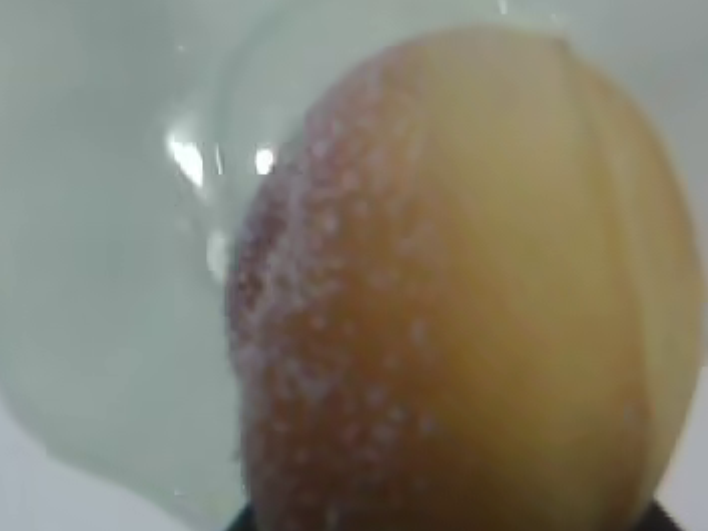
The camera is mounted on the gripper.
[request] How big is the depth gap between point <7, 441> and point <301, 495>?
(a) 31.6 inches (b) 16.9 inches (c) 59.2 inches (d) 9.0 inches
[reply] d
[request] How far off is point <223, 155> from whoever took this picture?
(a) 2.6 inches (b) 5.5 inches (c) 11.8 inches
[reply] c
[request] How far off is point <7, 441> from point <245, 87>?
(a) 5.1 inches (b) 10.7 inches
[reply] a
